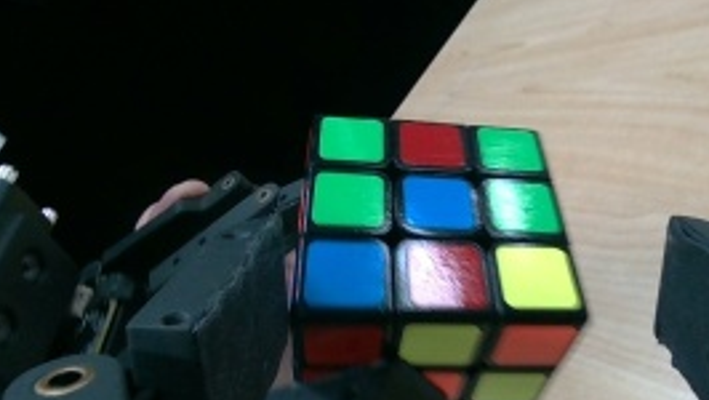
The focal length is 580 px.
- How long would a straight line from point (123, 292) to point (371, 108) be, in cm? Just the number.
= 109.3
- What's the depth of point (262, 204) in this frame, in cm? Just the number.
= 18.0
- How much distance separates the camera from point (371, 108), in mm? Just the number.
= 1242
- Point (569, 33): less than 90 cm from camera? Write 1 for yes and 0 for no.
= 1
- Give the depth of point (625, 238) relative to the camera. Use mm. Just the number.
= 263
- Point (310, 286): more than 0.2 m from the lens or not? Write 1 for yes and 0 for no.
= 0
